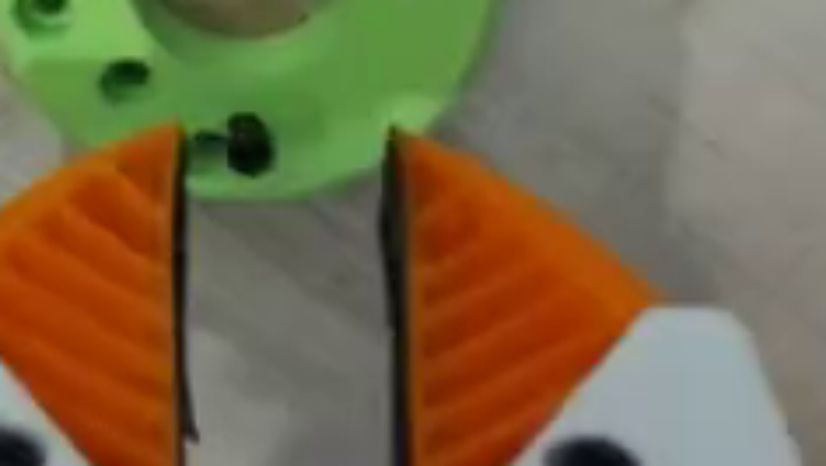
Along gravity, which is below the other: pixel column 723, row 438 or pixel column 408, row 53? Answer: Pixel column 408, row 53
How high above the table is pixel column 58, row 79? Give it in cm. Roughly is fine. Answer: About 2 cm
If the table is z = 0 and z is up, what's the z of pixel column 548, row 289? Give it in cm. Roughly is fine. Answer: About 13 cm
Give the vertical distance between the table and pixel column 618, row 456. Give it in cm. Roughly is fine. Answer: About 15 cm
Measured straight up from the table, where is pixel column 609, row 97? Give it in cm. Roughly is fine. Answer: About 0 cm
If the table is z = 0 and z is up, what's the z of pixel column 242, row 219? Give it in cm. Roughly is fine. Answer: About 0 cm
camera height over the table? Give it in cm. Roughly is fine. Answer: About 22 cm
